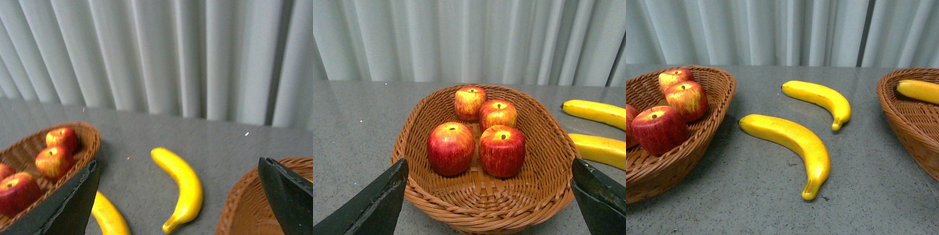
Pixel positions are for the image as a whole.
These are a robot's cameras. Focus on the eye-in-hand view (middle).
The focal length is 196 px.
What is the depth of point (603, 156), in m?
0.32
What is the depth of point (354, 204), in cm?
6.7
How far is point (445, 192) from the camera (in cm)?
25.2
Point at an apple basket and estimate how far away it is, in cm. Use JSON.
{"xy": [484, 215], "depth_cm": 16.7}
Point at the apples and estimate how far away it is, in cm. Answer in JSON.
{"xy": [501, 149], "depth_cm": 24.6}
